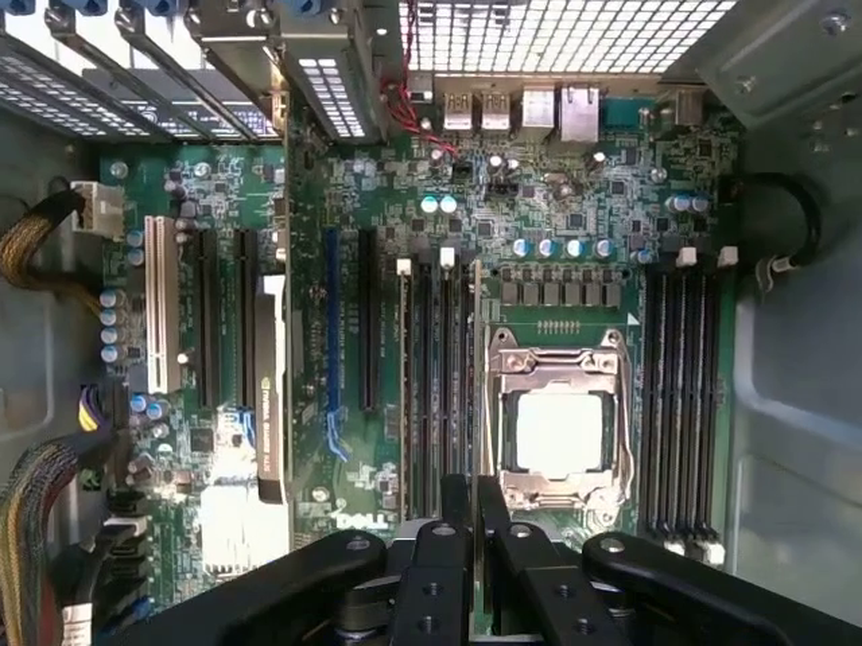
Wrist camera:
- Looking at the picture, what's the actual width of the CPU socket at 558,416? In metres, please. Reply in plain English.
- For the CPU socket at 558,416, the width is 0.074 m.
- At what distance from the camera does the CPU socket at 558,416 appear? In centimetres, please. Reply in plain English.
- The camera sees the CPU socket at 558,416 at a depth of 26.6 cm.
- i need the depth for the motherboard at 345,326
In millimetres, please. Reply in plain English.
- The distance from the camera to the motherboard at 345,326 is 270 mm.
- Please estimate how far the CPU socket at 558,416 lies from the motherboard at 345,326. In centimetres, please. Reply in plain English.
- From the CPU socket at 558,416 to the motherboard at 345,326 it is 11.6 cm.
